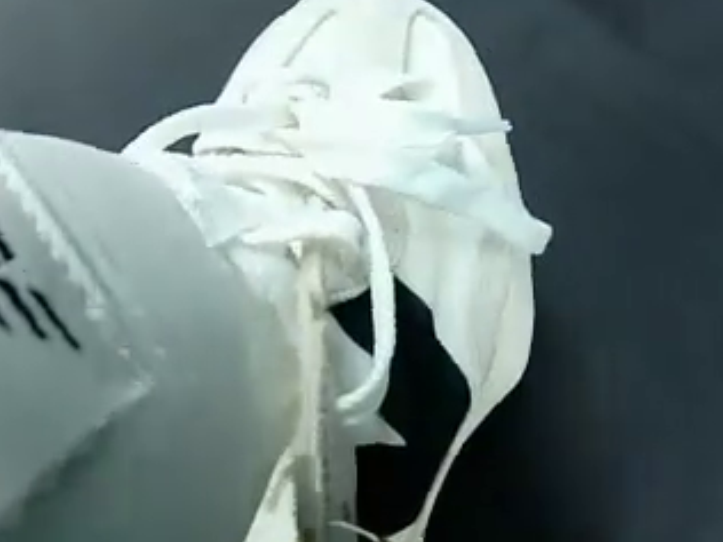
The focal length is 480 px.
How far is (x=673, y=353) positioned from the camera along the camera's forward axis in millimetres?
201

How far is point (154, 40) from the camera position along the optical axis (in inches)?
11.91

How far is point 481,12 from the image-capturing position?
261 mm

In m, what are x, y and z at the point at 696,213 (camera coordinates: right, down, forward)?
(0.179, -0.040, 0.214)

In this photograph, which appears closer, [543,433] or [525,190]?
[543,433]

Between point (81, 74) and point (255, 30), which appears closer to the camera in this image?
point (255, 30)

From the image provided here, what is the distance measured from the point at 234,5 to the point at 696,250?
1.065 ft

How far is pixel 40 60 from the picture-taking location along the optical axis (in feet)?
1.092

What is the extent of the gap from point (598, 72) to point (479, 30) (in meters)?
0.073

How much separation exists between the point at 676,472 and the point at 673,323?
7.5 cm

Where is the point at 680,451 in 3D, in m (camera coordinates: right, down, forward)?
(0.161, 0.082, 0.189)

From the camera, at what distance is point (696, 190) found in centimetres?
21.6

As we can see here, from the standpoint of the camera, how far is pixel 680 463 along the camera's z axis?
187 mm

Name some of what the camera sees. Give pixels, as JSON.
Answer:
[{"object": "shoe tongue", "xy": [21, 460]}]

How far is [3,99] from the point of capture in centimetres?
33.3

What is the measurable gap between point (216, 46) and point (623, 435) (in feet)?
1.083

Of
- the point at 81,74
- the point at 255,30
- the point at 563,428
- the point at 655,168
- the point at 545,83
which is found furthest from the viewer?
the point at 81,74

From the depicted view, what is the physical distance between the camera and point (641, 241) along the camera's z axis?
8.49 inches
